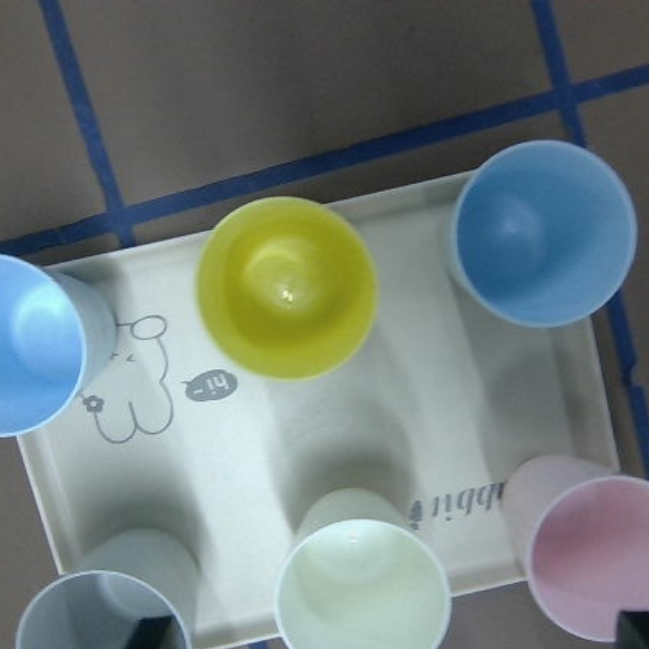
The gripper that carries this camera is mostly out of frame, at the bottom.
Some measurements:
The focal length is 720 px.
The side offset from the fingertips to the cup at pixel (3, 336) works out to 17.7 cm left.
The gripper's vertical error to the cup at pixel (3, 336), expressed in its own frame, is 5.4 cm up.
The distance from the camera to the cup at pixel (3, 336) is 35.2 cm.
